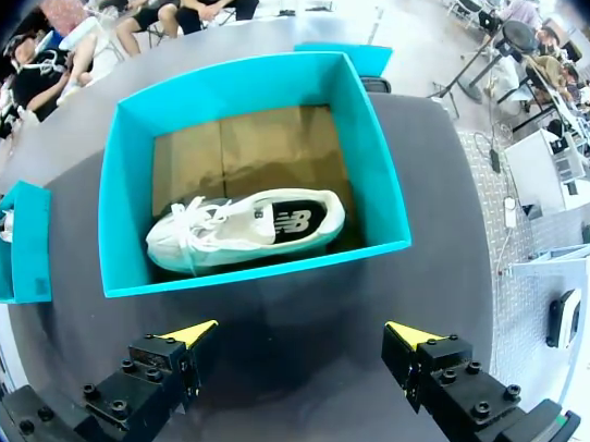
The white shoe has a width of 7.6 centimeters.
